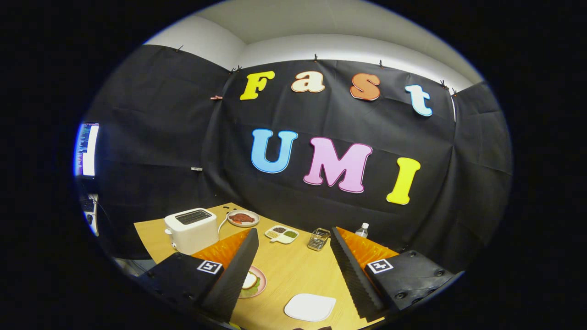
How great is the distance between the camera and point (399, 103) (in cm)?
65.4

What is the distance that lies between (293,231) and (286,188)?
0.29 m

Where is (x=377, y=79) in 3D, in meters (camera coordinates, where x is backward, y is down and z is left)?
(-0.684, -0.664, -0.505)

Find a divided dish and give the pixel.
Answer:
(282,234)

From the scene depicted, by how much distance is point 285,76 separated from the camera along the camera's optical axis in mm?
898

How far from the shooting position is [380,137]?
0.71 m

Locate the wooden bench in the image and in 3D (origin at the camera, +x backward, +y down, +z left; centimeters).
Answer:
(293, 266), at (-47.5, 42.5, 1.8)

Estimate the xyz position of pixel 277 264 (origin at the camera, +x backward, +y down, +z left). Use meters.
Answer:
(-0.469, 0.415, 0.081)

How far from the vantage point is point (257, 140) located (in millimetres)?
962

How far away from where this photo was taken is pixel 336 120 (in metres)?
0.79

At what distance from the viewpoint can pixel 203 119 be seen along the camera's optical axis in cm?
100.5

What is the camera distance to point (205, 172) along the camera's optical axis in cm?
106.8

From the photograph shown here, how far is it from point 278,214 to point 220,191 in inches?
21.04

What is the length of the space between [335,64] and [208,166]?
4.303 feet

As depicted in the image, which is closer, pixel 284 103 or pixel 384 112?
pixel 384 112

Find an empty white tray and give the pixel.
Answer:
(310, 307)

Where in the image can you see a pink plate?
[257, 284]

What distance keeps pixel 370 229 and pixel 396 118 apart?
0.75 meters

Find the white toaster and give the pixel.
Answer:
[191,230]

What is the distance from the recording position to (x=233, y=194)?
105.4 centimetres

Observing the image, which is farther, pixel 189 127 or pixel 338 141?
pixel 189 127

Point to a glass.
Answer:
(318, 239)
